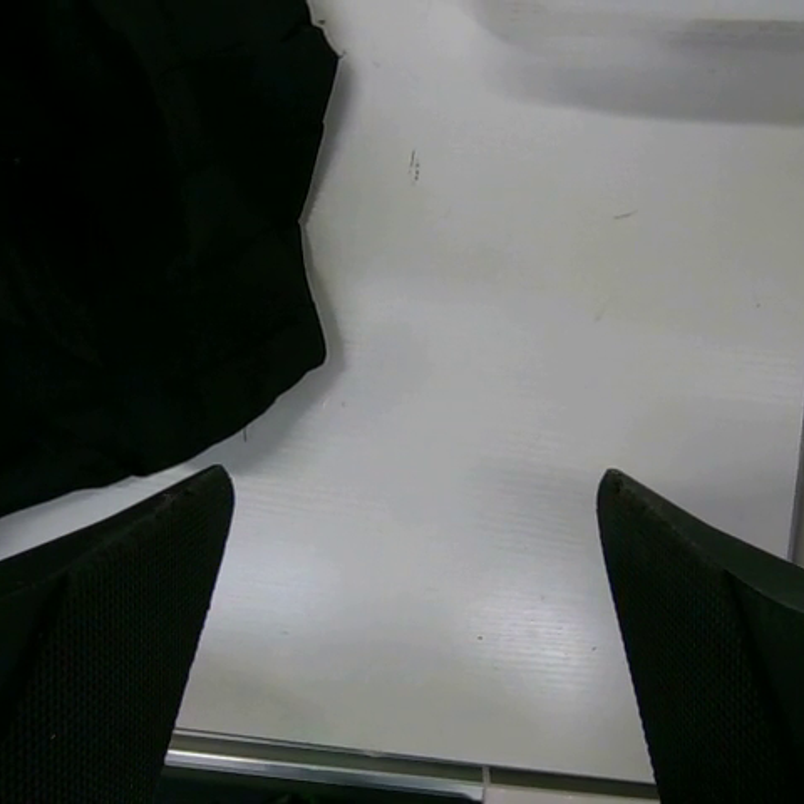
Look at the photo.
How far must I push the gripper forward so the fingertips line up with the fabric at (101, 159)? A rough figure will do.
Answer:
About 8 inches.
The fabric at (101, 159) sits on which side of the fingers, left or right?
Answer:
From what I can see, left.
